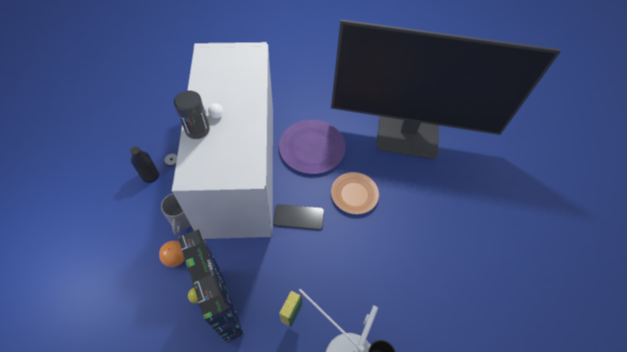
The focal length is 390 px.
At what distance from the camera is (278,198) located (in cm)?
129.9

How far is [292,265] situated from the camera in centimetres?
118.2

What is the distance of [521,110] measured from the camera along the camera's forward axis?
153.7 cm

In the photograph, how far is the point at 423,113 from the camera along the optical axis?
133.1 centimetres

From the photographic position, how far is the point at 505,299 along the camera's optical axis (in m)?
1.155

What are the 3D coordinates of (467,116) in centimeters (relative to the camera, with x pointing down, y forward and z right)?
(-19.4, 130.8, 50.3)

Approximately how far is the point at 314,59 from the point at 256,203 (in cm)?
84.4

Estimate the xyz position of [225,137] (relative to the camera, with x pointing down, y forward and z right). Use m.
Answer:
(-0.103, 1.044, -0.234)

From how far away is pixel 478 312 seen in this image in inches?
44.58

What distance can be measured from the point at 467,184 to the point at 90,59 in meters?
1.555

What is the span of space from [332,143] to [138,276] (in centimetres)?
76.4

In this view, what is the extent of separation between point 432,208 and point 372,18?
968 millimetres

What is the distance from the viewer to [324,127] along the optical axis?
1.446 metres

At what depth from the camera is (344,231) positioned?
124.6cm

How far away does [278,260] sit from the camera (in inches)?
46.82

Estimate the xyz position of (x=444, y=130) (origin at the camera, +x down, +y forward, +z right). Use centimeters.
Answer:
(-16.9, 147.3, 48.2)

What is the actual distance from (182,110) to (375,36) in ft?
1.860

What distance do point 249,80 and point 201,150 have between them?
0.899 ft
